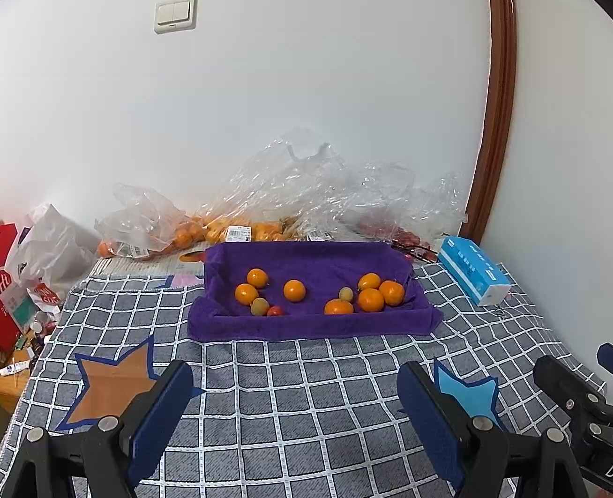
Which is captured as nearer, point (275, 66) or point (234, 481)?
point (234, 481)

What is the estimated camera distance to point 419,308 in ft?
1.404

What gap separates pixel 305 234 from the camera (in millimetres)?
577

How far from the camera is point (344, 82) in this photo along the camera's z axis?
0.559 metres

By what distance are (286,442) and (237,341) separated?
15.8 centimetres

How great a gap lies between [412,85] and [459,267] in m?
0.436

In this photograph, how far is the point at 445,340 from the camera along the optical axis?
38.8 centimetres

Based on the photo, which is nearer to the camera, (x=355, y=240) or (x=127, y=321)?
(x=127, y=321)

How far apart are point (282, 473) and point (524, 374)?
1.272 ft

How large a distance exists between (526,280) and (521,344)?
0.922ft

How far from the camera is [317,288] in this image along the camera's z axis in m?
0.479

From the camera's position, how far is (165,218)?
474 millimetres

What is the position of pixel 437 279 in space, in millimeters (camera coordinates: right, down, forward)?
(261, 55, 528)

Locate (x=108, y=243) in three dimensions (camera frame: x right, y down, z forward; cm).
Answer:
(-39.2, -2.4, 47.7)

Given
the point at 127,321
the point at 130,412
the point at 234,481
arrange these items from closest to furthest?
the point at 130,412
the point at 234,481
the point at 127,321

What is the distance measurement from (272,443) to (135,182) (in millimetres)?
606

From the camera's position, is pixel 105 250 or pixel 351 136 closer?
pixel 105 250

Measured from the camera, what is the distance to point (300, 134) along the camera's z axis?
602 mm

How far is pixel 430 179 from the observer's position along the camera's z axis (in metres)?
0.707

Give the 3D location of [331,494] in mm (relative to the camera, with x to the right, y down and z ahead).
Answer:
(26, 229, 197)

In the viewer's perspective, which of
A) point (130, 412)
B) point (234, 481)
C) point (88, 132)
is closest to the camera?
point (130, 412)

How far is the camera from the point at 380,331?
397 millimetres

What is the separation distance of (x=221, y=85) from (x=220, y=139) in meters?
0.124
